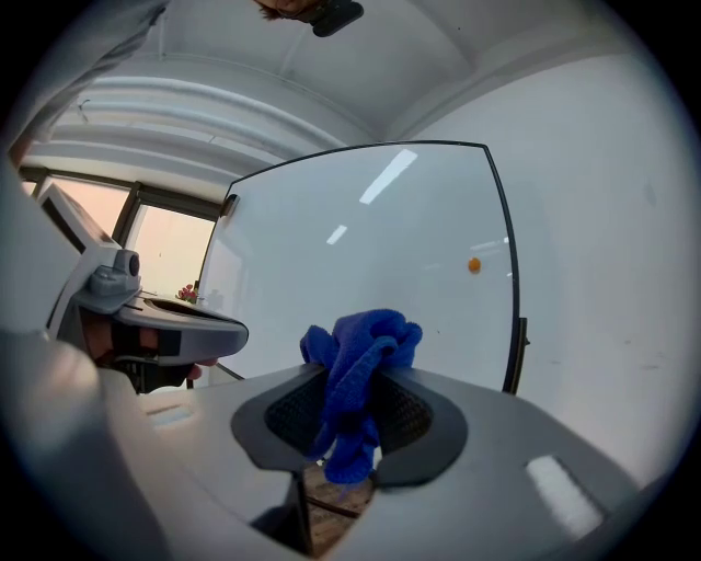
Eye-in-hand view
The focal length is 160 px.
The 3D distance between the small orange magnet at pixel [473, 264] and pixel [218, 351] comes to 48 cm.
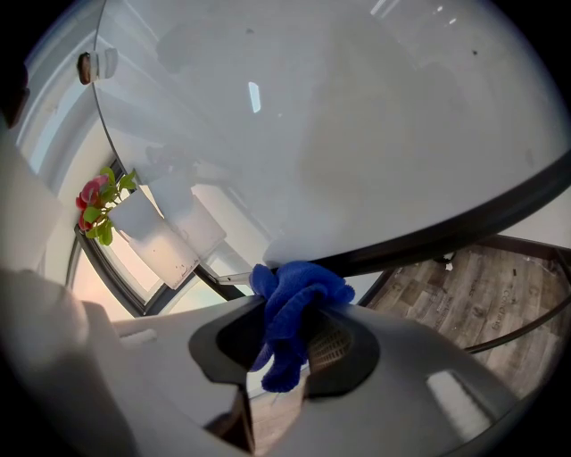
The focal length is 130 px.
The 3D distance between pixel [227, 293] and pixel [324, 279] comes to 28 cm.
